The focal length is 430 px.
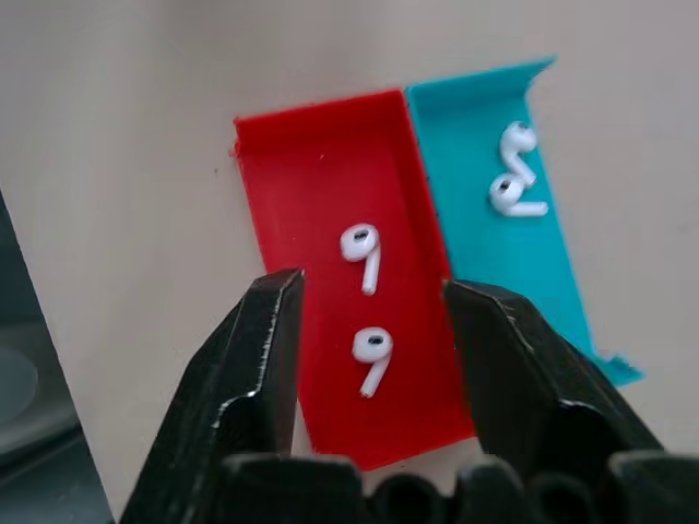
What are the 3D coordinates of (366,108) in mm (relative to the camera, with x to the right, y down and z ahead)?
(10, -65, 183)

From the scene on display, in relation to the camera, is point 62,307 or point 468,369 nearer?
point 468,369

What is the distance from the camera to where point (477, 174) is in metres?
0.208

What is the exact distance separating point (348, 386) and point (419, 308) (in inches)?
1.89

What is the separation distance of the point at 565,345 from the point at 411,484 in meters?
0.033

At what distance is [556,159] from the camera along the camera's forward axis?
0.215m

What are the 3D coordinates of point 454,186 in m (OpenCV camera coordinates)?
(0.053, -0.036, 0.206)

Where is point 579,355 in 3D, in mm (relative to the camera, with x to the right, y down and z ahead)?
(37, 15, 67)

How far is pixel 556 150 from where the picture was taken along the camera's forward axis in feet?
0.706

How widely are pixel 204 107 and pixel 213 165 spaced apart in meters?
0.027

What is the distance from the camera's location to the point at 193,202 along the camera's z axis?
0.191 metres

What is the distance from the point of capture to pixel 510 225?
208 mm

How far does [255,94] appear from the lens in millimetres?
197

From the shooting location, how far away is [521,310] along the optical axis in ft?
0.242

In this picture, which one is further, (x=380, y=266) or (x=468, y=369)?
(x=380, y=266)

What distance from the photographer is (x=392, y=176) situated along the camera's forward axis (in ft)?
0.661

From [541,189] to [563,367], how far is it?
0.169 metres

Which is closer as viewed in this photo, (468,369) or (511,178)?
(468,369)

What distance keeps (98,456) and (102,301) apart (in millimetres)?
65

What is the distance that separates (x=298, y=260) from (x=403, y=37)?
0.119m

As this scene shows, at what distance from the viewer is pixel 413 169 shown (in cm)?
18.9
